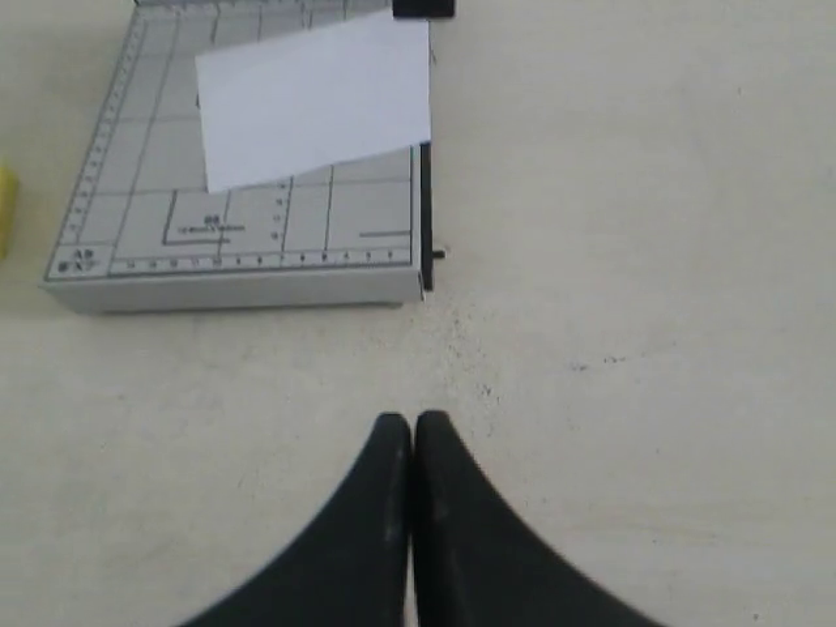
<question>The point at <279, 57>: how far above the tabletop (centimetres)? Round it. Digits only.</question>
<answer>4</answer>
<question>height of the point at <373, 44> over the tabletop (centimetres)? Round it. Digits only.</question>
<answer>4</answer>
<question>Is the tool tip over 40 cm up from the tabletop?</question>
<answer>No.</answer>
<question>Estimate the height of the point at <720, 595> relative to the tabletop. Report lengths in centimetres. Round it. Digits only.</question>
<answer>0</answer>
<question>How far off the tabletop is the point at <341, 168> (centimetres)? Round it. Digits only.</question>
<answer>4</answer>
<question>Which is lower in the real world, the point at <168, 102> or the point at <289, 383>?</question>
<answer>point at <289, 383></answer>
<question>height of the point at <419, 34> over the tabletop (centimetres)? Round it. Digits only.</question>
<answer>4</answer>
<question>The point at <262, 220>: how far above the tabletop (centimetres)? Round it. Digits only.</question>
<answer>4</answer>
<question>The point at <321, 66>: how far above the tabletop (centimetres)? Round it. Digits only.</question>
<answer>4</answer>
